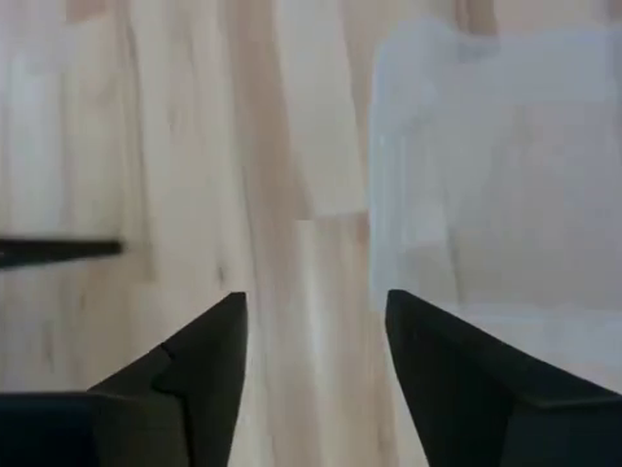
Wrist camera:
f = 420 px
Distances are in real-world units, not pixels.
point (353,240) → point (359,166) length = 0.046 m
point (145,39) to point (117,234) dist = 0.149 m
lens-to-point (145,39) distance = 0.308 m
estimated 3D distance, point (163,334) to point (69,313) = 0.085 m
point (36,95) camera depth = 0.330 m
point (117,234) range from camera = 0.303 m
